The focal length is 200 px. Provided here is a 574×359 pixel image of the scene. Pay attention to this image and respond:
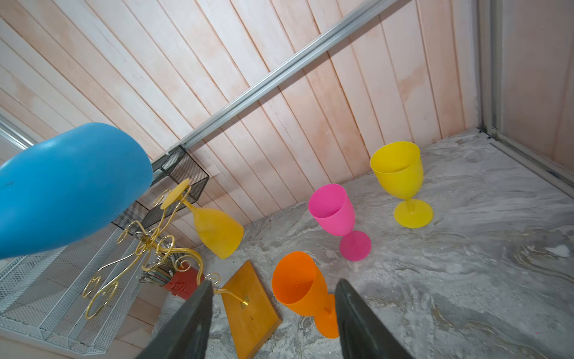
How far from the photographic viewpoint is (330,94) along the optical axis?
0.531m

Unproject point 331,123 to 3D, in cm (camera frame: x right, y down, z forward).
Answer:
(16.9, -14.2, 57.6)

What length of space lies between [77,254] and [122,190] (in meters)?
0.752

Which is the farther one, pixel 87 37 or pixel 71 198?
pixel 87 37

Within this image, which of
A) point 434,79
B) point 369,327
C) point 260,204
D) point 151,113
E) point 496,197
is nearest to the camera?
point 369,327

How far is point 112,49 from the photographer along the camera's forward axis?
517 millimetres

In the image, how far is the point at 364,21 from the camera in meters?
0.403

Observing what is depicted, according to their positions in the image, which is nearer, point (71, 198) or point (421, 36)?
point (71, 198)

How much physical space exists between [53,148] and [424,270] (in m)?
0.536

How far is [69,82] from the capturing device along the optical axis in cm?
56.8

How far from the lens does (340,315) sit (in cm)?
8.8

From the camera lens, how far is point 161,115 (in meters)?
0.607

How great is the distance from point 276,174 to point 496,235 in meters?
0.518

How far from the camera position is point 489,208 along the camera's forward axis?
1.254ft

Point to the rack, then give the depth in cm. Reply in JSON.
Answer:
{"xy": [149, 245], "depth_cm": 37.9}

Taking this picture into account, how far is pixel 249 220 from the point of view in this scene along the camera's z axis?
822 millimetres

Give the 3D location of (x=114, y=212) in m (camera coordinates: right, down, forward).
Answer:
(-0.140, 0.030, 0.177)

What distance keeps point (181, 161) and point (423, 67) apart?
0.738m
